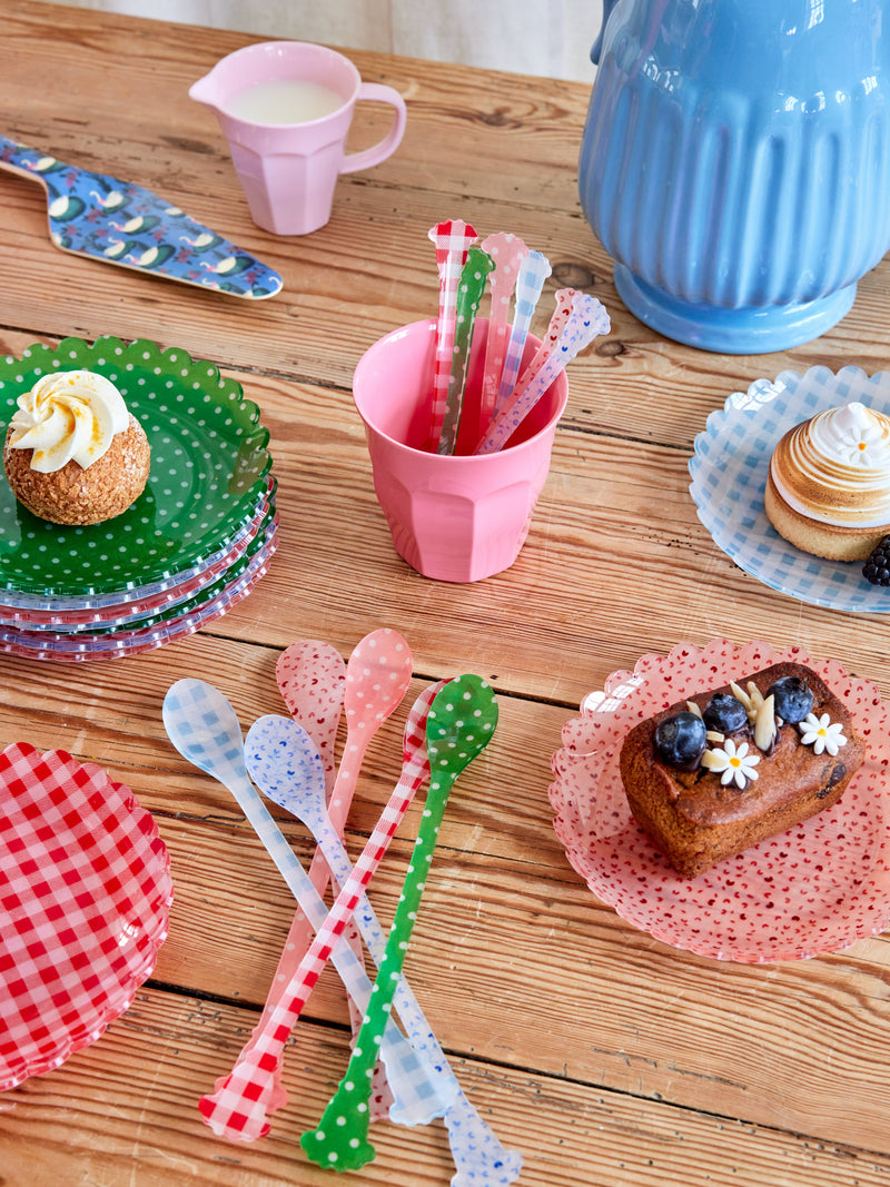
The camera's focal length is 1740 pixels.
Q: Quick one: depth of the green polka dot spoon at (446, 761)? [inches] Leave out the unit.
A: 26.1
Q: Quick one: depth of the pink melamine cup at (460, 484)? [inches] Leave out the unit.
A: 26.8
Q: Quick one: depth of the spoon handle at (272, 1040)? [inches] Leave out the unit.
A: 23.3
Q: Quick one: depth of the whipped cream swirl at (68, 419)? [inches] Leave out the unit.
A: 27.7
